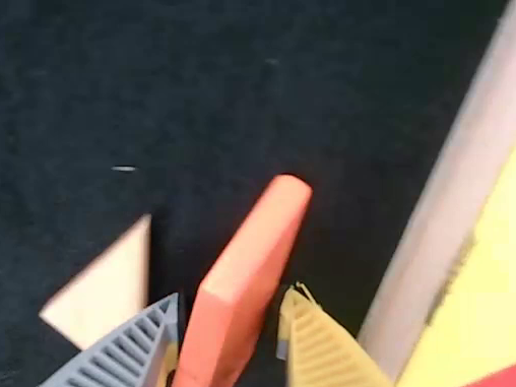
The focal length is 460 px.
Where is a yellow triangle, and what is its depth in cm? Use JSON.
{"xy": [105, 295], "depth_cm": 11.4}
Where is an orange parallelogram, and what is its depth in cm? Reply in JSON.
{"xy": [238, 288], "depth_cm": 9.4}
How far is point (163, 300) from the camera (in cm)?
11.8
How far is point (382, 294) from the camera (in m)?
0.121
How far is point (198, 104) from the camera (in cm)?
10.5
